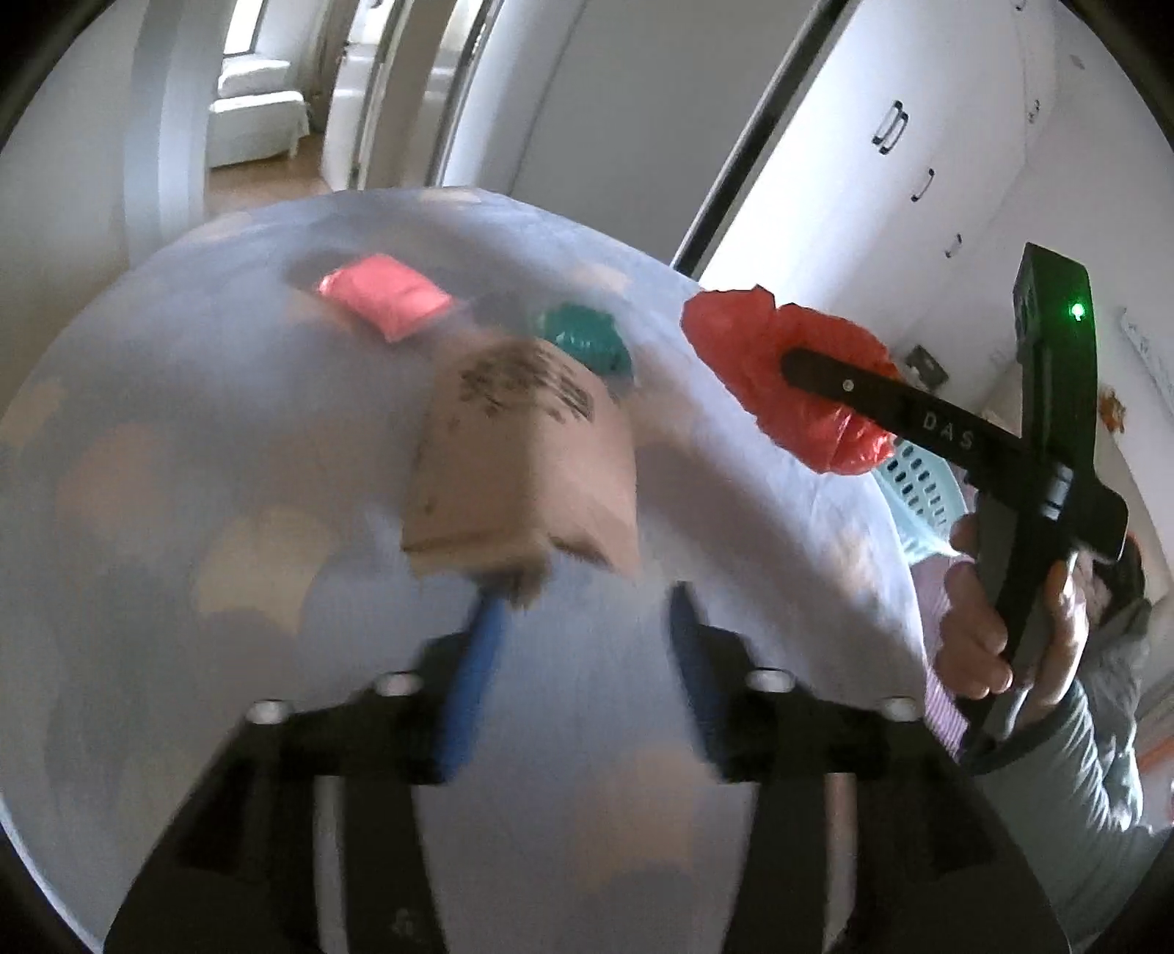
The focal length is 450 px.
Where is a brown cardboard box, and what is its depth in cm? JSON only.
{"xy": [522, 456], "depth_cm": 11.5}
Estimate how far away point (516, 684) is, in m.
0.13
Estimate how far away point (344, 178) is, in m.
1.73
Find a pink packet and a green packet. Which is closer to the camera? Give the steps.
Pink packet: pixel (386, 294), depth ≈ 18.7 cm
Green packet: pixel (584, 342), depth ≈ 21.1 cm
Depths: 18.7 < 21.1
Closer: pink packet
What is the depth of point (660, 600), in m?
0.17
